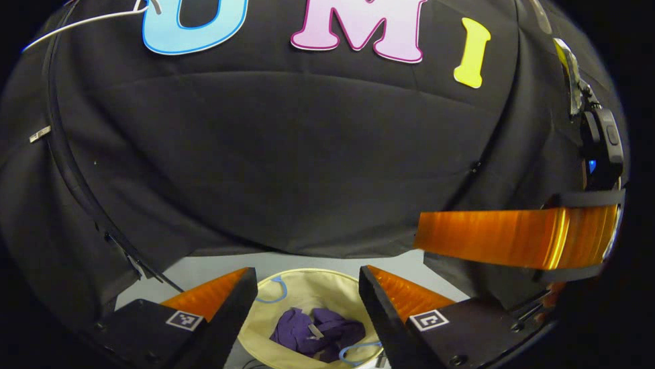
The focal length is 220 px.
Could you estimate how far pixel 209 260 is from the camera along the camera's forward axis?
0.774 m

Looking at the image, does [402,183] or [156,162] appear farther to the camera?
[402,183]

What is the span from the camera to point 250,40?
1.102ft

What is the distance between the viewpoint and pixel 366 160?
1.931 feet

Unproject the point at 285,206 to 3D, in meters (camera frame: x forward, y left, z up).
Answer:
(0.656, 0.130, -0.080)

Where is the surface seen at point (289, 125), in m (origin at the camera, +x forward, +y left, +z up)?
(0.487, 0.089, 0.159)

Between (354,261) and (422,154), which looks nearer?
(422,154)

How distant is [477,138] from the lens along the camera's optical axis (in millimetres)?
633

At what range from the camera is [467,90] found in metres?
0.500

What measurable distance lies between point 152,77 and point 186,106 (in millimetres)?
138

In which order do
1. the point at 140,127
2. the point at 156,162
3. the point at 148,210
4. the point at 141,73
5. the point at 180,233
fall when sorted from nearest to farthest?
the point at 141,73, the point at 140,127, the point at 156,162, the point at 148,210, the point at 180,233

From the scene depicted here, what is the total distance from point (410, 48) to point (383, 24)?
9.5cm

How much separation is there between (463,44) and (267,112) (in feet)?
1.966

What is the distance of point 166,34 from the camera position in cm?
26.1

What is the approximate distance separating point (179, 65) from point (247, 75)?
176 millimetres

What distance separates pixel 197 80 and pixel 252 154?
255 millimetres

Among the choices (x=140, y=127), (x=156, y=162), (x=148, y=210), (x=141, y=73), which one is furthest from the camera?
(x=148, y=210)

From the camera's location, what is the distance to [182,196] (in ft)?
1.874

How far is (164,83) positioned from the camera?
34.5cm

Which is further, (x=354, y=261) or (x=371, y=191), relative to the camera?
(x=354, y=261)

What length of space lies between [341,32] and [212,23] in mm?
291

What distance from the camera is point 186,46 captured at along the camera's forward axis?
0.989ft

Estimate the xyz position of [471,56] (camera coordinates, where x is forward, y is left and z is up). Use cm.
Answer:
(41.9, -44.7, 41.3)
